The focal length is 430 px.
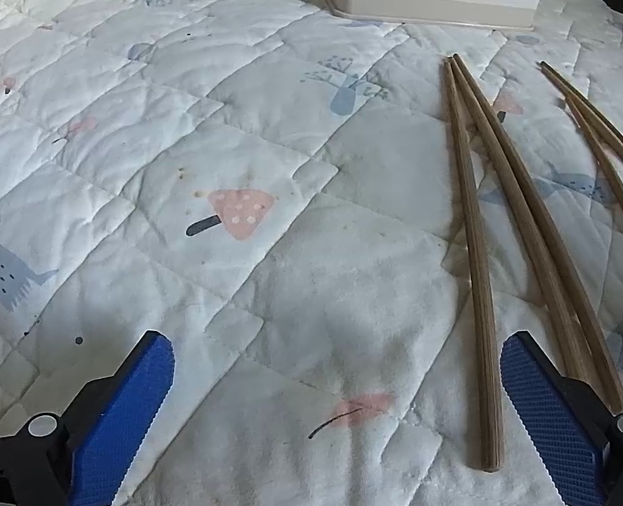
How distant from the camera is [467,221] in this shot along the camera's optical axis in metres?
0.174

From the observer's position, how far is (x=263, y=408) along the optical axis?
129mm

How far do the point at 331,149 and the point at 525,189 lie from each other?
9.7cm

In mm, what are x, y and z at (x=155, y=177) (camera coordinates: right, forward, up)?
(-71, 182, 33)

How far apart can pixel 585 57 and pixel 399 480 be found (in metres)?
0.369

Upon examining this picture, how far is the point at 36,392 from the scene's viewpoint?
0.123 meters

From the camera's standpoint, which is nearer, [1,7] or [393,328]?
[393,328]

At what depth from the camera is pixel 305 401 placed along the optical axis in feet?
0.431

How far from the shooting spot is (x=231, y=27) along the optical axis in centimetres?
27.0

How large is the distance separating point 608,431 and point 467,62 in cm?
26.3

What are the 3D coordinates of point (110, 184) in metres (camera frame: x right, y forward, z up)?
(-0.093, 0.179, 0.030)

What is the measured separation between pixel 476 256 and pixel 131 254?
0.452ft

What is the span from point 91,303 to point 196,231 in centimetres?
5.1

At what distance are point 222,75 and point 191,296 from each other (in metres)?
0.144

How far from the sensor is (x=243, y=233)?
16.7 cm

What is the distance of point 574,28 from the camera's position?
333 mm

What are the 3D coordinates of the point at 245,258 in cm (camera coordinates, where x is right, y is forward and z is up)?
(-2.5, 16.1, -0.2)

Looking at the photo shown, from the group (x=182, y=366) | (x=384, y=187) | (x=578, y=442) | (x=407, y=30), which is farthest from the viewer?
(x=407, y=30)

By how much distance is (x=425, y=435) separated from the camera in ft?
0.412

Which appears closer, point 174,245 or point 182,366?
point 182,366

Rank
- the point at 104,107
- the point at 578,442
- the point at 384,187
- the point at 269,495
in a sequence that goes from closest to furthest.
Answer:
the point at 578,442
the point at 269,495
the point at 384,187
the point at 104,107

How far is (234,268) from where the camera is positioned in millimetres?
158

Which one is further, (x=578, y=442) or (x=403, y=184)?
(x=403, y=184)
